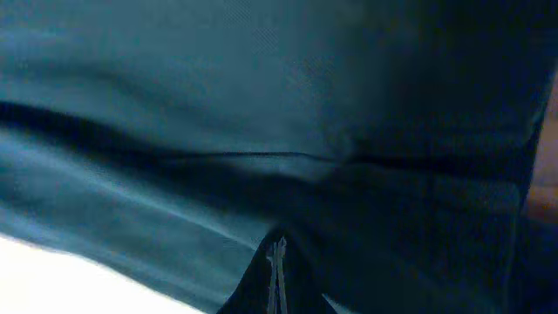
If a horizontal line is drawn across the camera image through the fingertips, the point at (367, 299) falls below it.
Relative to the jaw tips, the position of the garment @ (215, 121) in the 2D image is higher.
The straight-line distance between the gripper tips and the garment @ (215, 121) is 2.3 in.
